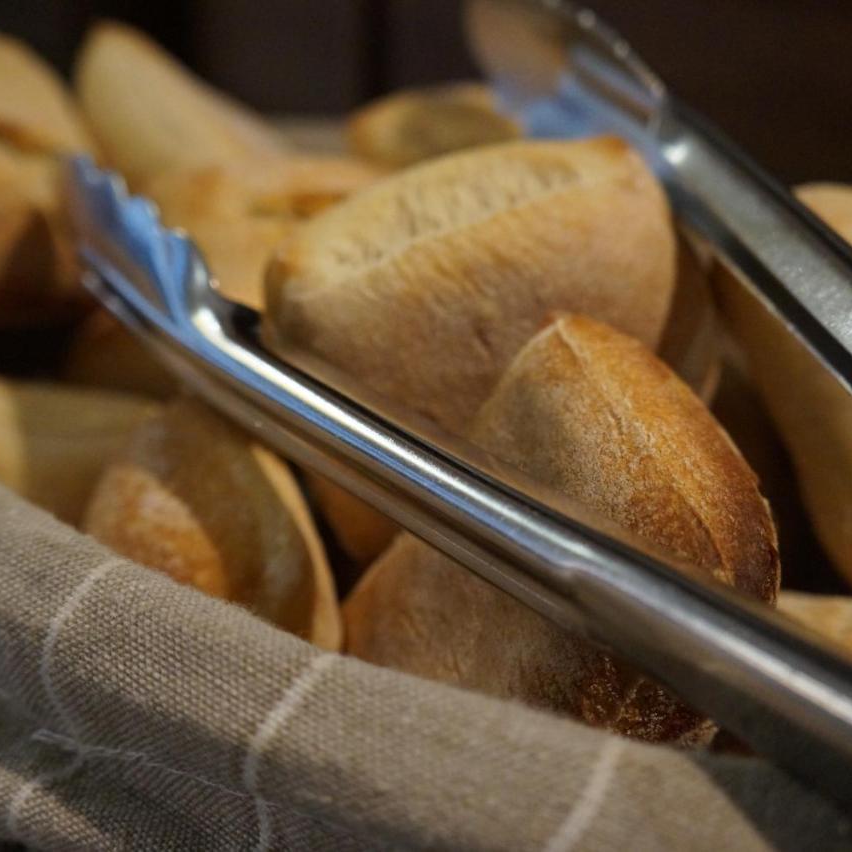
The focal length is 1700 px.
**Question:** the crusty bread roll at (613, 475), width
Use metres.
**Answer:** Around 0.070 m.

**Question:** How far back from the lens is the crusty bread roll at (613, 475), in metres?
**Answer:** Around 0.312 m.

